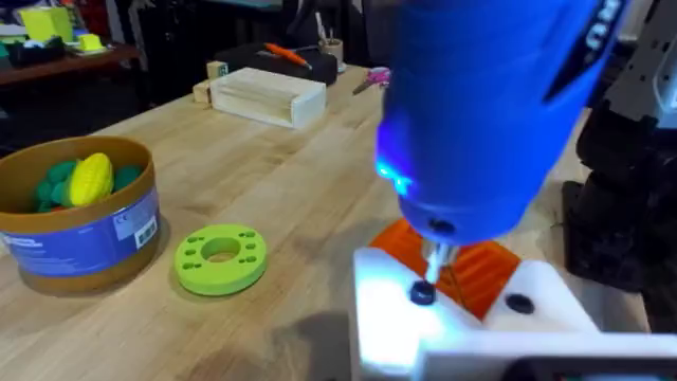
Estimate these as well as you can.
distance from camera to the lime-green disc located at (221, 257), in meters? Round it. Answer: 0.40 meters
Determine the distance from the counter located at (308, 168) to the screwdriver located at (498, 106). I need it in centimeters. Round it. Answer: 48 centimeters
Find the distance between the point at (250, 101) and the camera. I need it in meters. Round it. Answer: 0.70 meters
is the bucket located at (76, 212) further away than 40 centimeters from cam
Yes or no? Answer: no
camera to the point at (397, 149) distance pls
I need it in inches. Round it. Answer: 4 inches
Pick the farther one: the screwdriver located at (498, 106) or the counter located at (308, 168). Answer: the counter
